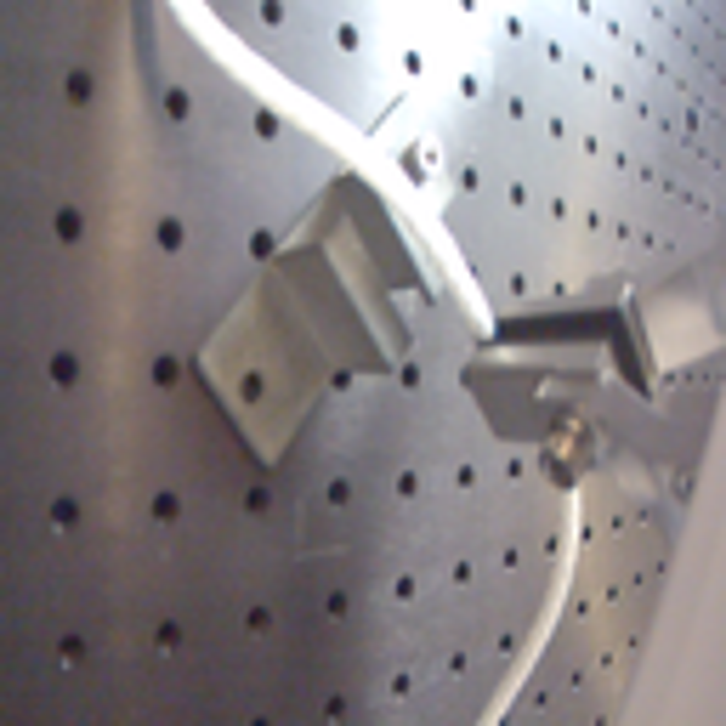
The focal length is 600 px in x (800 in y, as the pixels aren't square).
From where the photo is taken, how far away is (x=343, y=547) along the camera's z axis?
165mm

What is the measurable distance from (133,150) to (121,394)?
0.043 m

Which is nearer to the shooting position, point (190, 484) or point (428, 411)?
point (190, 484)

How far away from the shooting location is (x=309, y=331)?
15.3cm

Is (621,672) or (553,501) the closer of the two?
(553,501)

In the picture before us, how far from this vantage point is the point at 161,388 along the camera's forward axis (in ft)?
0.440

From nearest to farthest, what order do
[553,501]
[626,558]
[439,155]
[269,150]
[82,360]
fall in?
1. [82,360]
2. [269,150]
3. [439,155]
4. [553,501]
5. [626,558]

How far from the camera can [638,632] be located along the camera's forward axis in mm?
268

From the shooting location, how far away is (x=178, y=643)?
13.7cm

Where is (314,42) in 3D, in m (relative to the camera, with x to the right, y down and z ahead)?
(-0.015, -0.068, 0.156)

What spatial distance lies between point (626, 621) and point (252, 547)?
0.199 meters

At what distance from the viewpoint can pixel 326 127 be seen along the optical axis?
0.117 metres

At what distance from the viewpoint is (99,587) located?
4.93 inches

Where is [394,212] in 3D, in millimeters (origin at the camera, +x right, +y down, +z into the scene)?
(6, -27, 136)

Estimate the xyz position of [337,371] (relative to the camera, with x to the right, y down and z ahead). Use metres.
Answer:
(-0.009, 0.001, 0.169)

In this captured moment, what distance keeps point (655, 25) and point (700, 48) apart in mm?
66

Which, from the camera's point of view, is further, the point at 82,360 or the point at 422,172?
the point at 422,172

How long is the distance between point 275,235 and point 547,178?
0.116m

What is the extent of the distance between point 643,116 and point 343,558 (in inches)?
8.84

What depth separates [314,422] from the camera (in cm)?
15.9

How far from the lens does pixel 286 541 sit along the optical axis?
15.4cm

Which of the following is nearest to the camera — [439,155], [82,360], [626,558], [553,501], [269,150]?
[82,360]

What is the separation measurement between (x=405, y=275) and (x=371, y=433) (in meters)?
0.039
